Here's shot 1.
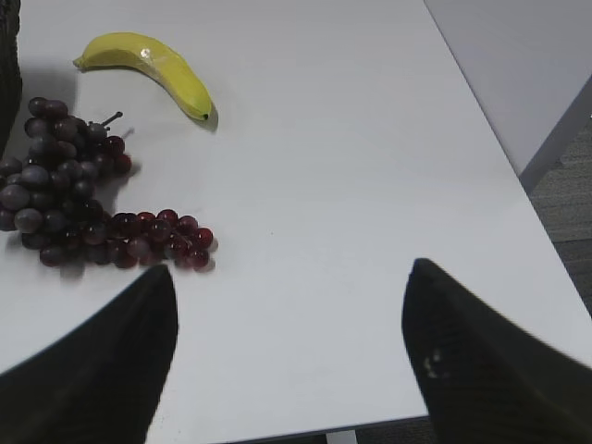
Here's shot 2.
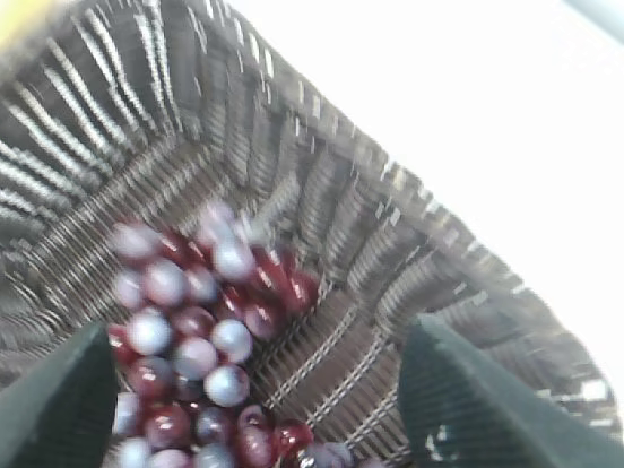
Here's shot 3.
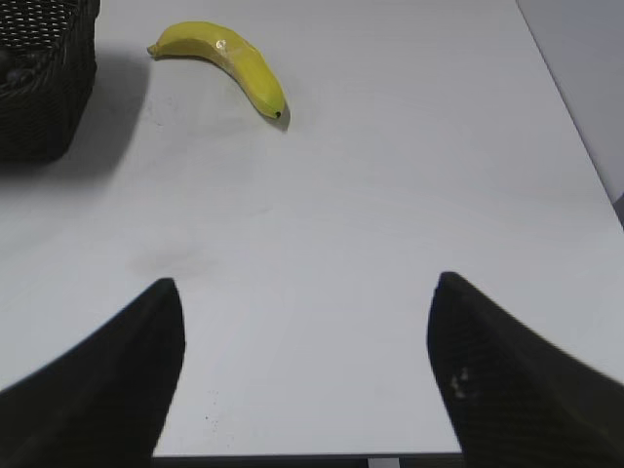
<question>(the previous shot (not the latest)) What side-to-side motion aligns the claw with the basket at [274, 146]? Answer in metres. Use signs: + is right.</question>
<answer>0.010</answer>
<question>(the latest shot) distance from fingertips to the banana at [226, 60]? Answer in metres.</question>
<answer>0.407</answer>
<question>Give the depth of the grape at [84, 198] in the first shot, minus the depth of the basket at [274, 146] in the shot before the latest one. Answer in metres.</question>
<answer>0.088</answer>
